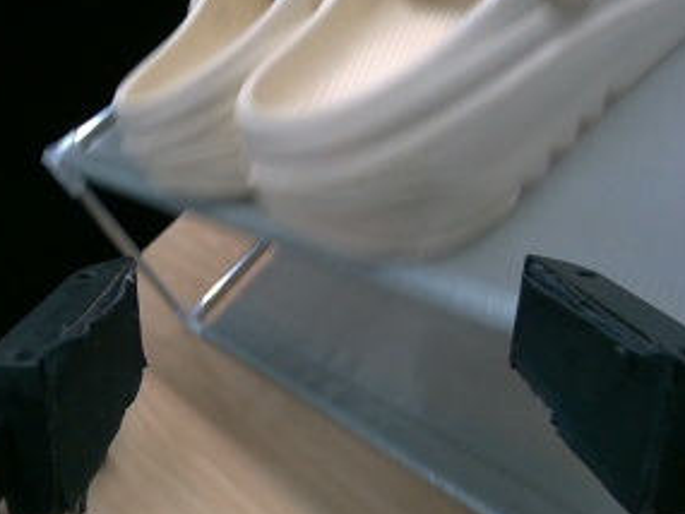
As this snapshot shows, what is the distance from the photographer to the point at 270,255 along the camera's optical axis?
50.0cm

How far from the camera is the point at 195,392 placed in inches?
16.42

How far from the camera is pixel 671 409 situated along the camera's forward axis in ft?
0.229

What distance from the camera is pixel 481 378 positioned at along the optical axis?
0.340 meters

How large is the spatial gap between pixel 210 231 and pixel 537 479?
403 millimetres

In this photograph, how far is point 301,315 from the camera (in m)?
0.431

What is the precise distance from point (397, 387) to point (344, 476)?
67 mm

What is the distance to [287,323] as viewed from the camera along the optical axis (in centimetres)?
43.1

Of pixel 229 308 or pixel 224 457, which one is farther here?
pixel 229 308

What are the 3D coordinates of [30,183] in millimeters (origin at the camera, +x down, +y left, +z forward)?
(-102, 433, 678)

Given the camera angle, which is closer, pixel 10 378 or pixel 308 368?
pixel 10 378

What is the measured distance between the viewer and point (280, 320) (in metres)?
0.435

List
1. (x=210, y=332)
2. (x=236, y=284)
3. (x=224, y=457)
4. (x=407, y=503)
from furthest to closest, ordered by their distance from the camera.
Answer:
(x=236, y=284), (x=210, y=332), (x=224, y=457), (x=407, y=503)

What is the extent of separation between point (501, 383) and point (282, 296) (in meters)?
0.198

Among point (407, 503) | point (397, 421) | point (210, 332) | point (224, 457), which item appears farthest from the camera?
point (210, 332)

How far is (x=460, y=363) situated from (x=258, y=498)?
15.8cm

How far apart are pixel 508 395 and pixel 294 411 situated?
0.471ft

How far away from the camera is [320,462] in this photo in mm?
340

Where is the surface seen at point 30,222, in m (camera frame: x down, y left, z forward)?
(-0.049, 0.442, 0.692)

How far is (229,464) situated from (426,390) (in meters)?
0.146

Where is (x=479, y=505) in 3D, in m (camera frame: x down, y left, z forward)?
(0.133, -0.072, 0.288)

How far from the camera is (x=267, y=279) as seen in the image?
18.82 inches

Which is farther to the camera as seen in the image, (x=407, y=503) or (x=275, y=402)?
(x=275, y=402)
